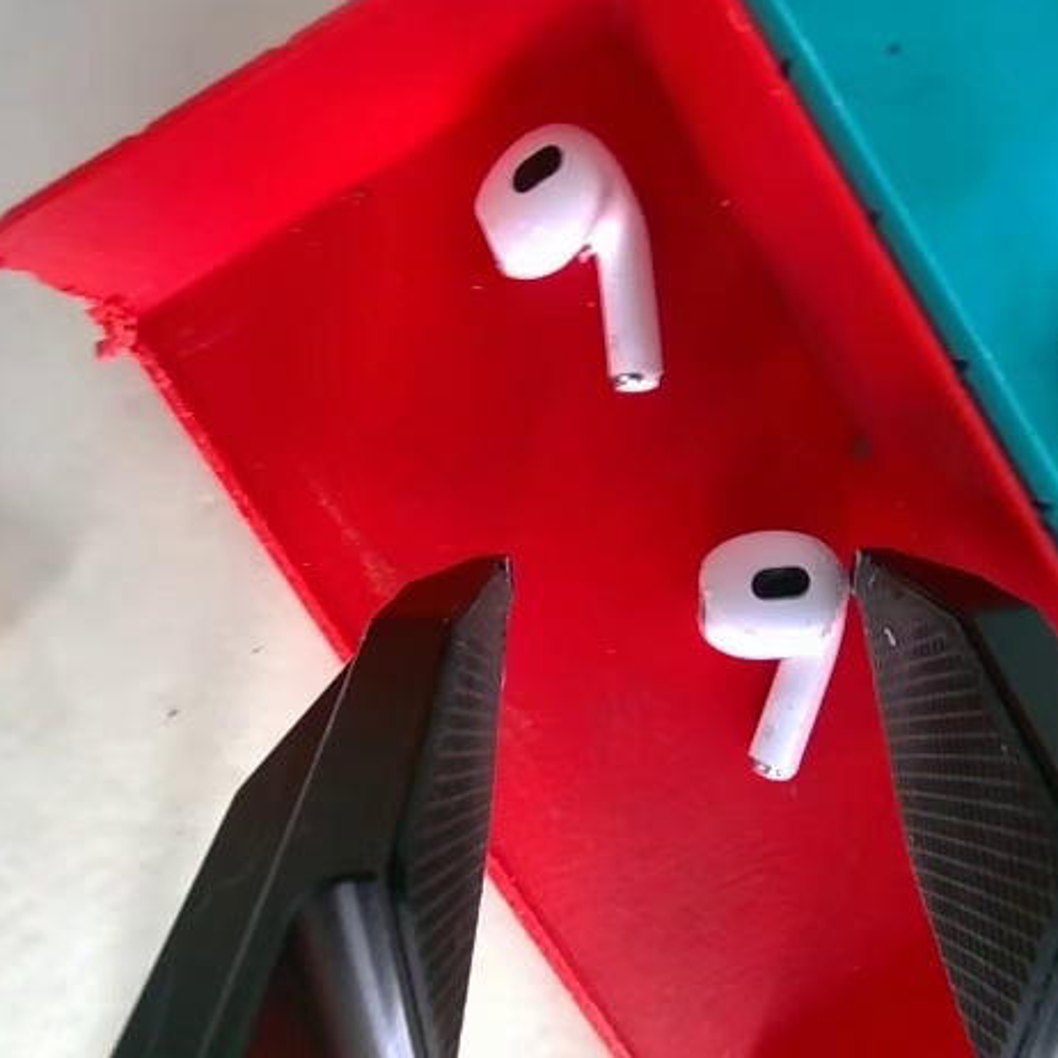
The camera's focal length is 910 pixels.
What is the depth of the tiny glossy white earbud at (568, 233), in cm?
11.0
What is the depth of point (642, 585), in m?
0.124
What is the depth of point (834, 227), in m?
0.096
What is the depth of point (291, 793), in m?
0.063
